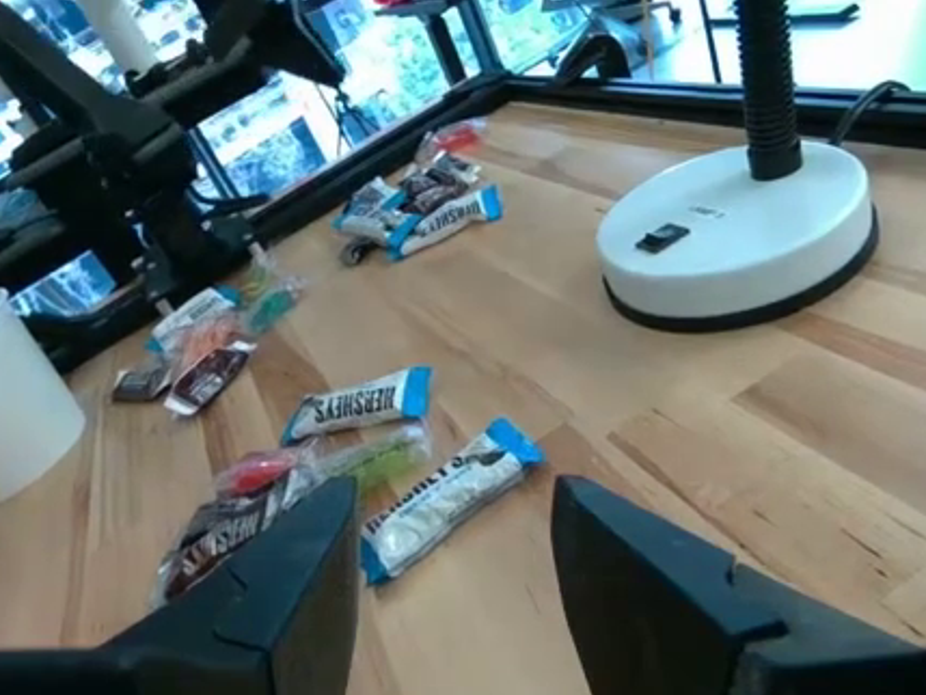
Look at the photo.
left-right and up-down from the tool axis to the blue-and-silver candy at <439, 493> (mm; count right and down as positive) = [7, 92]
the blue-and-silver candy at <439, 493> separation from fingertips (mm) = 191
